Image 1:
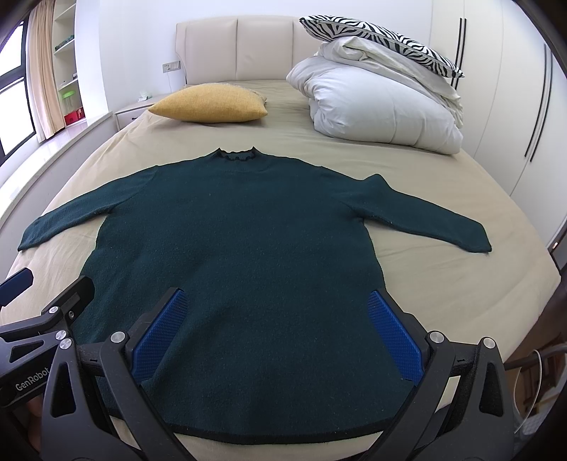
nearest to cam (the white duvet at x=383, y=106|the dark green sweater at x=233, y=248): The dark green sweater
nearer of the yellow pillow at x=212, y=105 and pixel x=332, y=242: Pixel x=332, y=242
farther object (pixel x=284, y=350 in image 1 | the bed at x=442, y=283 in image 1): The bed at x=442, y=283 in image 1
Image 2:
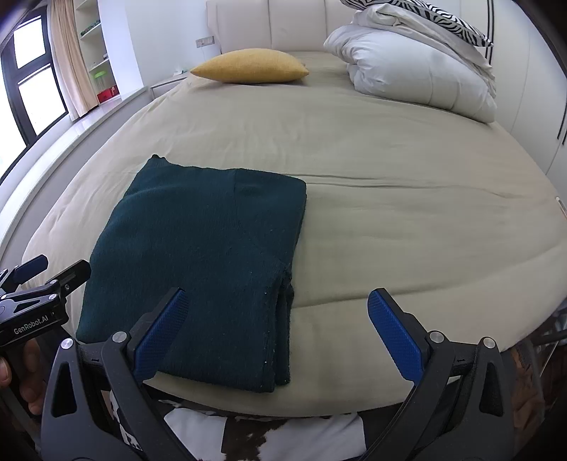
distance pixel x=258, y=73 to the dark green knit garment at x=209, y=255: 0.703 m
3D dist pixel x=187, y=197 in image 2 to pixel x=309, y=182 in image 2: 0.153 m
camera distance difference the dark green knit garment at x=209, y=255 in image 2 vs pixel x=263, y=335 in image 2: 0.048 m
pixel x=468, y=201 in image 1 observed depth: 0.551 m
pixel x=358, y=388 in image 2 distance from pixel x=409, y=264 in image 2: 0.130 m
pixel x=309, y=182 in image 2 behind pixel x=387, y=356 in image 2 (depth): 0.134 m
